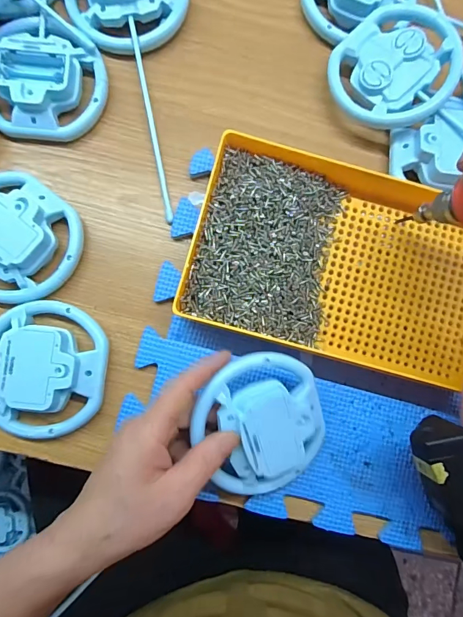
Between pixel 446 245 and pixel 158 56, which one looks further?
pixel 158 56

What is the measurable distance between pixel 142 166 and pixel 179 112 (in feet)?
0.192

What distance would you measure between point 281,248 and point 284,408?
0.123 m

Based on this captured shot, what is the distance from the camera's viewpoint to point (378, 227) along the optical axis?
330 mm

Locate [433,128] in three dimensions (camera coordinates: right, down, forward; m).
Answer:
(0.166, -0.147, 0.332)

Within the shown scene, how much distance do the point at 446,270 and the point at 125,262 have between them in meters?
0.267

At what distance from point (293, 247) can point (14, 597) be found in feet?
0.939

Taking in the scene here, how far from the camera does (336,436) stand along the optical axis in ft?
1.018

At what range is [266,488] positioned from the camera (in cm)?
28.9

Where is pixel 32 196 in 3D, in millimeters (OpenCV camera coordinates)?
(-154, -86, 325)

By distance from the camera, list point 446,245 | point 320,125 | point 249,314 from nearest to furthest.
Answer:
1. point 249,314
2. point 446,245
3. point 320,125

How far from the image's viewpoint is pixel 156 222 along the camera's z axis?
1.142ft

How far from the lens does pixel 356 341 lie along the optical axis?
315 mm

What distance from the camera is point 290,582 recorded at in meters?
0.369

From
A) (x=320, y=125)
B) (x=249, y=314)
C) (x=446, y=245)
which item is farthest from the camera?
(x=320, y=125)

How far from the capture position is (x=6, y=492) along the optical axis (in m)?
0.738

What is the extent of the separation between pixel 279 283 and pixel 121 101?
21.4 centimetres

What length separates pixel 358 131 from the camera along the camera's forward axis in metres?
0.365

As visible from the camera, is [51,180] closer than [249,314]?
No

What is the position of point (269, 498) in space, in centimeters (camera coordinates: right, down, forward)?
(3.0, 15.0, 30.2)

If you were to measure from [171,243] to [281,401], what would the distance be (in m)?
0.163

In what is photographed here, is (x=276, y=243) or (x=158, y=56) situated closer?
(x=276, y=243)

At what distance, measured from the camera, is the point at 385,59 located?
1.117ft
